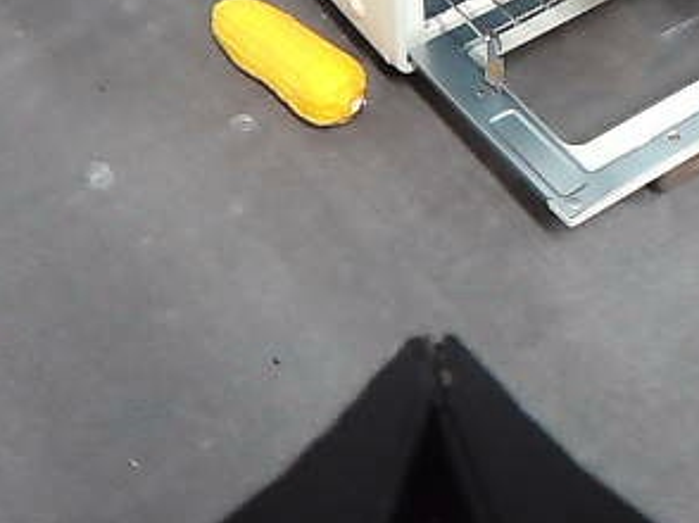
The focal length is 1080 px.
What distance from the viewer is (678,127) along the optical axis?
1.923ft

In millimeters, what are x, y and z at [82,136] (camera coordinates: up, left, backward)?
(78, 165, -680)

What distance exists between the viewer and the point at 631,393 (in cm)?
55.4

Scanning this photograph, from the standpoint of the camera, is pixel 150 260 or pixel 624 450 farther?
pixel 150 260

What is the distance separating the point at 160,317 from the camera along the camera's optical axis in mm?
604

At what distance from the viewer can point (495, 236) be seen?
612 millimetres

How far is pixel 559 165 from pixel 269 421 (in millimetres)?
204

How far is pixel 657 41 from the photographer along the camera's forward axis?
2.235 ft

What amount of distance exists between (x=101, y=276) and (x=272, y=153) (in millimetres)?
124

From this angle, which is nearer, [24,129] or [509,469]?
[509,469]

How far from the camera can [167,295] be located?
61.1 centimetres

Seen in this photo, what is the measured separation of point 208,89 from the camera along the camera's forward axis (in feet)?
2.274

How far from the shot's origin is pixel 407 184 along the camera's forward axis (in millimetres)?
638

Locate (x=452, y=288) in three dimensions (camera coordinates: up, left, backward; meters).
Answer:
(-0.015, -0.057, -0.596)

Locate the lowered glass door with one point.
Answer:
[681, 36]

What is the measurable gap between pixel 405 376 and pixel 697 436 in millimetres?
458

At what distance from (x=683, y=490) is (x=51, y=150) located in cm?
41.5

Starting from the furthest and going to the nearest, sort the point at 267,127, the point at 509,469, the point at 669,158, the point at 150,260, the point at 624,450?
the point at 267,127, the point at 150,260, the point at 669,158, the point at 624,450, the point at 509,469
